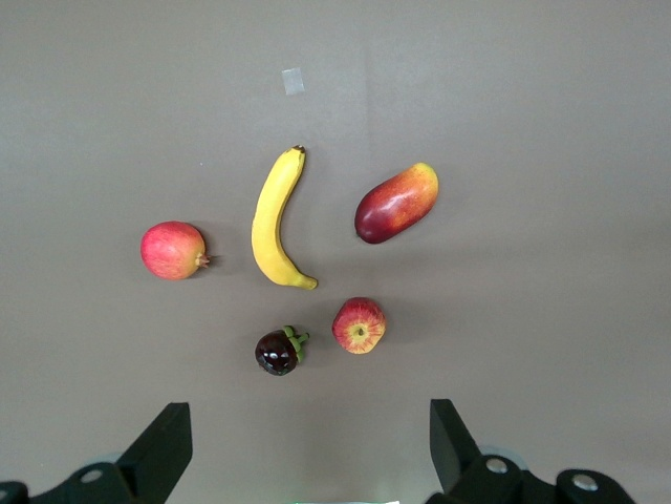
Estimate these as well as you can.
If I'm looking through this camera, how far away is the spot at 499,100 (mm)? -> Close to 511 mm.
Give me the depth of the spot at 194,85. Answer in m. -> About 0.53 m.
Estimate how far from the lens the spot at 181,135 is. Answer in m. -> 0.54 m or so.
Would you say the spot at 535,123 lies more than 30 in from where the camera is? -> No.
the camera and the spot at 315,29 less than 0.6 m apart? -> Yes.
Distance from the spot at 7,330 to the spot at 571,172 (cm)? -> Just about 85 cm.
